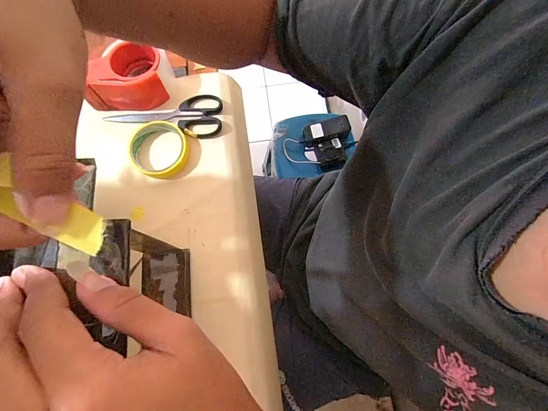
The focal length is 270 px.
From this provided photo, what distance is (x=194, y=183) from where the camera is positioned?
41.7 centimetres

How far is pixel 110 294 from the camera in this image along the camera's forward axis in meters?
0.15

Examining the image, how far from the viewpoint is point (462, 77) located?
190mm

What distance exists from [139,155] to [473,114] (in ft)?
1.42

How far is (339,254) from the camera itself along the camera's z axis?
0.39m

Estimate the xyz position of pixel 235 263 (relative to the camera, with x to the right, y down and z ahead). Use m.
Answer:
(-0.057, 0.085, 0.397)

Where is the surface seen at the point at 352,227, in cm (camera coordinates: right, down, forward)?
(10.4, 2.9, 36.1)

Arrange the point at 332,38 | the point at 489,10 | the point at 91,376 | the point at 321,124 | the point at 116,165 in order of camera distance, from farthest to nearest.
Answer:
the point at 321,124, the point at 116,165, the point at 332,38, the point at 489,10, the point at 91,376

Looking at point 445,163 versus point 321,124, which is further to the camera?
point 321,124

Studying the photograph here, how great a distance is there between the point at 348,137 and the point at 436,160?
0.60 m

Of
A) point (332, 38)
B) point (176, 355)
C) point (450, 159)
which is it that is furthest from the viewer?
point (332, 38)

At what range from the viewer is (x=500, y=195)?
0.583ft

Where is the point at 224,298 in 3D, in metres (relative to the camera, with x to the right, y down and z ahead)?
(-0.070, 0.131, 0.383)

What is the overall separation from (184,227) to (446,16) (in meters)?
0.37

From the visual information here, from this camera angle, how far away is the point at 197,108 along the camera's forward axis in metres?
0.45

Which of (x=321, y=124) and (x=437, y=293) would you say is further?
(x=321, y=124)

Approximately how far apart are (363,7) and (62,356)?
0.982 feet

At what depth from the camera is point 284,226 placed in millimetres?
564

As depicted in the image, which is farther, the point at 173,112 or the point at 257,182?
the point at 257,182

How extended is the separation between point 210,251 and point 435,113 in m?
0.32

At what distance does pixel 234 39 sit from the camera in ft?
0.95

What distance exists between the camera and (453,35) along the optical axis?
0.612 ft

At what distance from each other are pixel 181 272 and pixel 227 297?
0.07 m
